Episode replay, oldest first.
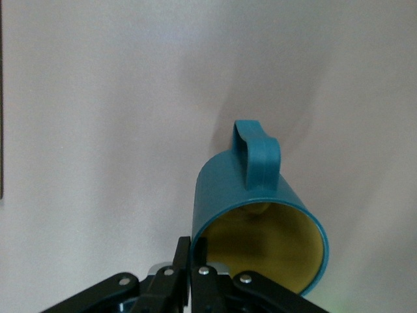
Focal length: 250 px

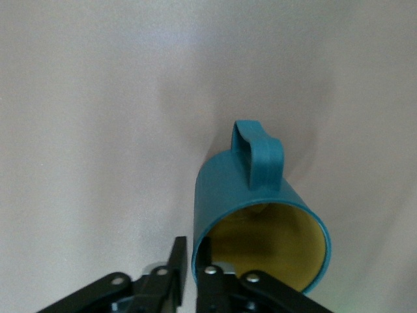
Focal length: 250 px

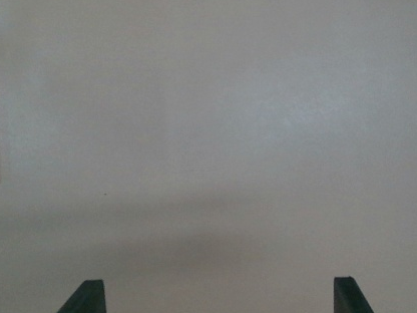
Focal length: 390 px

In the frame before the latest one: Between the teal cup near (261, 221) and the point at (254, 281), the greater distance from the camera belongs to the teal cup near (261, 221).
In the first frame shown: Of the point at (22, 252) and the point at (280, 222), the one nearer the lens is the point at (280, 222).
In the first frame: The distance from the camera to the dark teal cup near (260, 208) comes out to 22.1 centimeters.
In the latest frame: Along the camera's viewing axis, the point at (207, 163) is 64.4 centimeters out.
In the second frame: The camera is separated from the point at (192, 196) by 22.3 centimeters.
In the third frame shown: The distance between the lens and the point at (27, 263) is 68.1 centimeters.
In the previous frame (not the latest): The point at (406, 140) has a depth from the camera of 21.2 centimeters.
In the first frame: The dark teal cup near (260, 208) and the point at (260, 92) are 10.7 centimeters apart.
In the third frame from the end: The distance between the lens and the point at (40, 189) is 25.9 centimeters.
